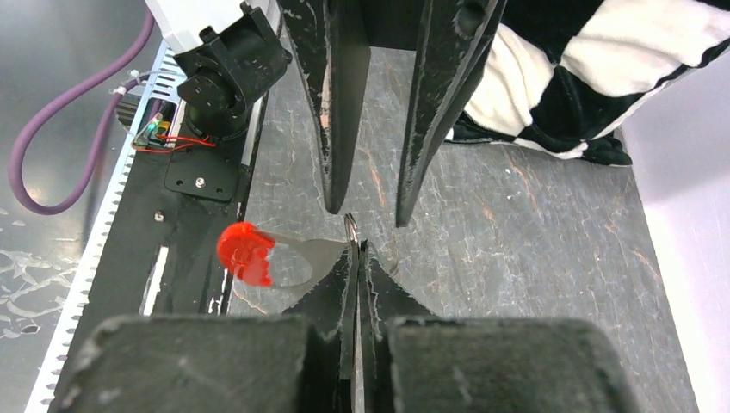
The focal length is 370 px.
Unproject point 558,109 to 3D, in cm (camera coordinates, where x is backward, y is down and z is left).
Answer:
(-51.7, -13.7, -27.3)

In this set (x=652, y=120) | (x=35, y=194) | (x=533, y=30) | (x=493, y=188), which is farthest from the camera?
(x=652, y=120)

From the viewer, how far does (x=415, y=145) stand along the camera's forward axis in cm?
12.8

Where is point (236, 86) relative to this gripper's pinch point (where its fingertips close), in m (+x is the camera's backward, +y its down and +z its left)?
(-0.162, -0.119, 0.105)

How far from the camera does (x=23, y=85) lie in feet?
1.214

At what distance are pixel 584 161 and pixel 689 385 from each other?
1.271 feet

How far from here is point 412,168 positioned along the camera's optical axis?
0.132 m

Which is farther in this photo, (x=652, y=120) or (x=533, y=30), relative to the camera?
(x=652, y=120)

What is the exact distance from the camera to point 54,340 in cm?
30.9

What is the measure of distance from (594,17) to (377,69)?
28.2 centimetres

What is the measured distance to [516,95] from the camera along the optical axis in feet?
1.659

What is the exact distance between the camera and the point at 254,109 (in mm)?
461

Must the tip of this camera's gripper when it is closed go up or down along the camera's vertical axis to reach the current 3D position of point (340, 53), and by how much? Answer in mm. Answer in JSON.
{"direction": "up", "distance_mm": 66}

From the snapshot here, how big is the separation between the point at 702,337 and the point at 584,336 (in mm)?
793

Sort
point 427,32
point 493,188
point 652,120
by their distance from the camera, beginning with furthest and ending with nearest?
point 652,120 → point 493,188 → point 427,32

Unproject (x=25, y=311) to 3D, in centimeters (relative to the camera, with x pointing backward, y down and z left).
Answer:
(-30.8, 8.7, 28.2)

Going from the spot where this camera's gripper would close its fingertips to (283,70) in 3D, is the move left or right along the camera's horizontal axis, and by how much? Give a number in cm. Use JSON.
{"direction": "left", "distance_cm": 7.4}

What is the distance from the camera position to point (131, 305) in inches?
13.24

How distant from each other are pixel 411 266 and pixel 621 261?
0.401 metres

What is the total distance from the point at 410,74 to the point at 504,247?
302 millimetres

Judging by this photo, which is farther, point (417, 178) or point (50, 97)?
point (50, 97)

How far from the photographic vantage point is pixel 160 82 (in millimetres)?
427

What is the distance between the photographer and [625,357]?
54.2 cm

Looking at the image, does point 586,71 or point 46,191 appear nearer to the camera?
point 46,191

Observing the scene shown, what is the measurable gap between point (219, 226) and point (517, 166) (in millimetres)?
463

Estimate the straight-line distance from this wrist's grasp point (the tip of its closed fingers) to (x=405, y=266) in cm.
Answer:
32.0

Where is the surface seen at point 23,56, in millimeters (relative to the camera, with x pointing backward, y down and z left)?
(-380, -156, 349)
